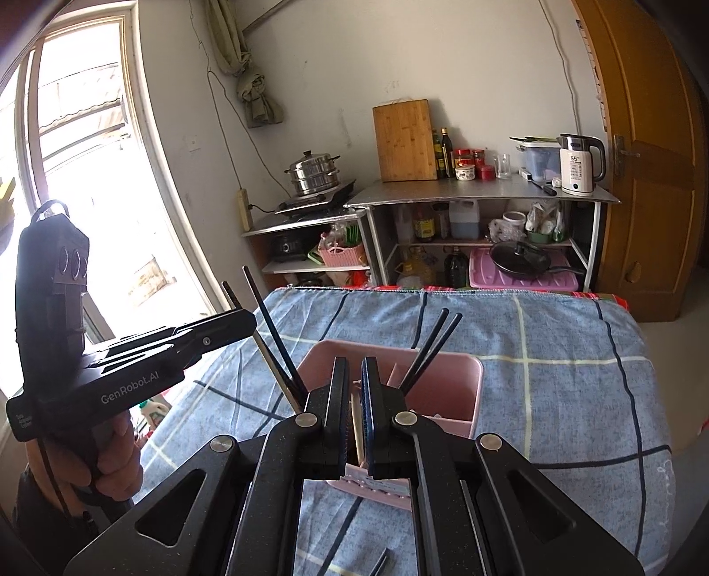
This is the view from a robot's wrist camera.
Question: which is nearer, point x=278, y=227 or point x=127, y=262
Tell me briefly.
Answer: It's point x=278, y=227.

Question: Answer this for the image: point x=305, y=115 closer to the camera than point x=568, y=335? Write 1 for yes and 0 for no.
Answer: 0

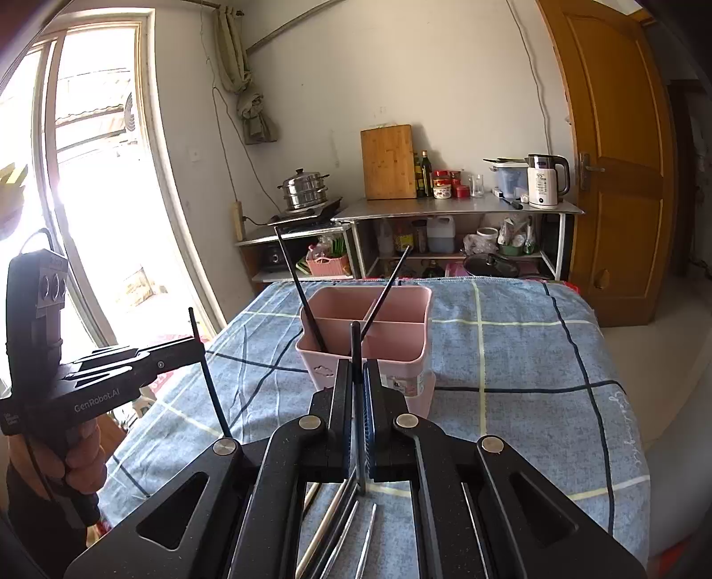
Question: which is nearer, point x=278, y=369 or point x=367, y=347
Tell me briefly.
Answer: It's point x=367, y=347.

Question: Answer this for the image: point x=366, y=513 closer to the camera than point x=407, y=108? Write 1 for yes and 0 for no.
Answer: 1

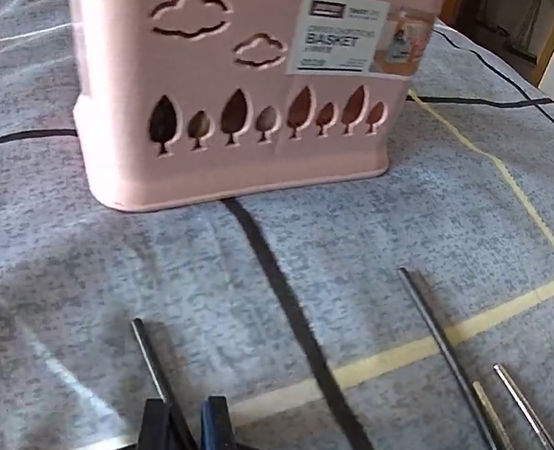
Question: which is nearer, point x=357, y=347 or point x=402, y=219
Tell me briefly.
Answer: It's point x=357, y=347.

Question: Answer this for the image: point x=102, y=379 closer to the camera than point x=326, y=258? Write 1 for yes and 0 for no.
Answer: 1

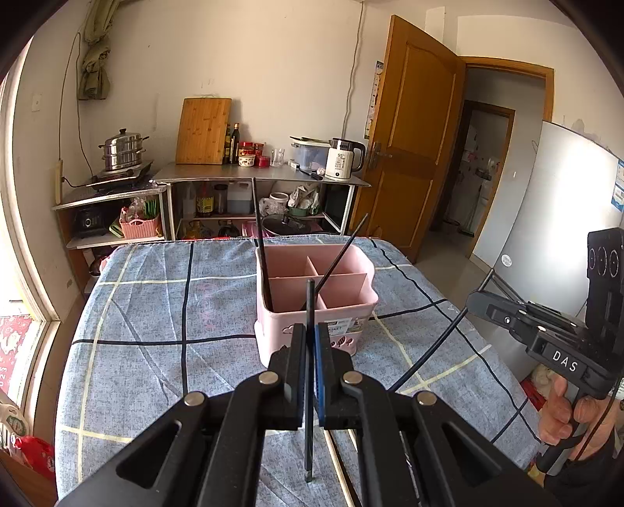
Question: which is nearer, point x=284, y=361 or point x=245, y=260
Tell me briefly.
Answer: It's point x=284, y=361.

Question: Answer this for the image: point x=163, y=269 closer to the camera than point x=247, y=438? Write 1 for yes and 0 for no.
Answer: 0

